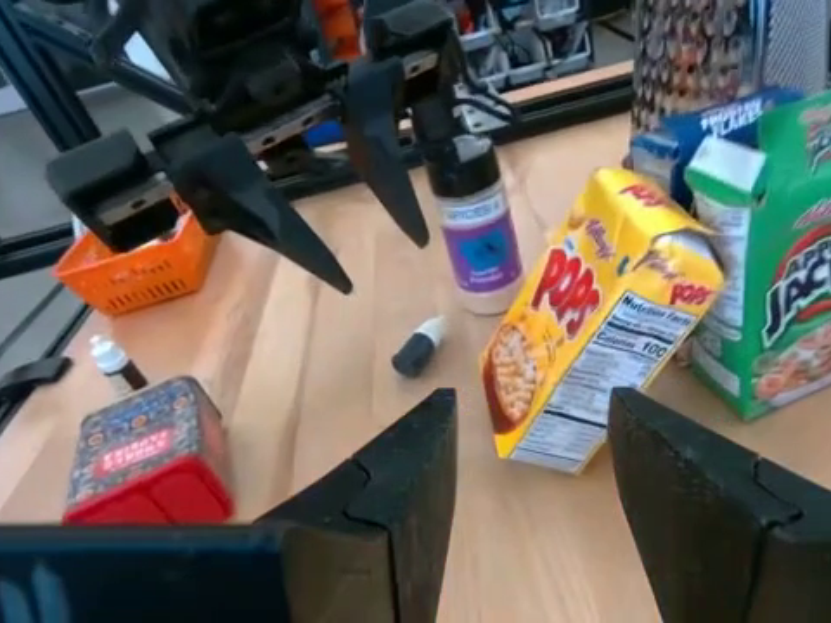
[request] With respect to the small dark bottle at 416,353, does a leftward slide of the gripper in the camera image move it toward it or away from it?
[reply] toward it
[request] Gust hitting the green box at 795,243 on its centre-facing side: would it move left or right in the photo?
[reply] right
